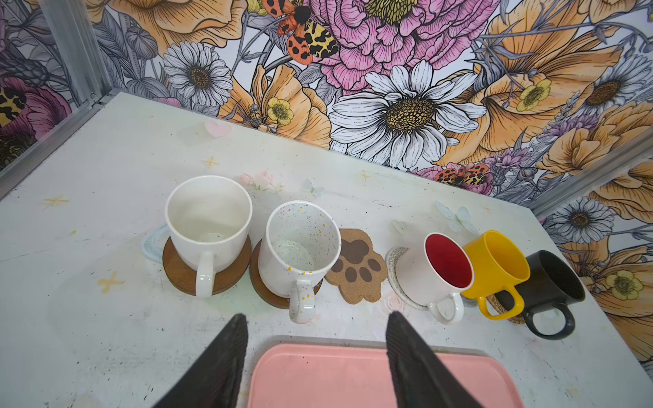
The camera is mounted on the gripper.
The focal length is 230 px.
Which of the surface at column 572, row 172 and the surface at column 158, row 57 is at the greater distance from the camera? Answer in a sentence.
The more distant is the surface at column 572, row 172.
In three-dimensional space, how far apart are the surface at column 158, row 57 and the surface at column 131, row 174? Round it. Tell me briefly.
Estimated: 9 in.
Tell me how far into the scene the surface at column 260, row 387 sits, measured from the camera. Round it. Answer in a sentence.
Its depth is about 10 in.
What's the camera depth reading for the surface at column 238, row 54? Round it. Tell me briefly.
17 in or so.
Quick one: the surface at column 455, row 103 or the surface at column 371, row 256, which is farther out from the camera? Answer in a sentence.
The surface at column 455, row 103 lies farther out.
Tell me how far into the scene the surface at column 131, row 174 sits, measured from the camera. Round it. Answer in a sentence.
The surface at column 131, row 174 sits about 14 in away.
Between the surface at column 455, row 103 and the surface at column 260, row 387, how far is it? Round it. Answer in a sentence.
It's about 23 in.
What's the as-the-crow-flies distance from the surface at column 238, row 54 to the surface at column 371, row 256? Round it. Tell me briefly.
Approximately 17 in.
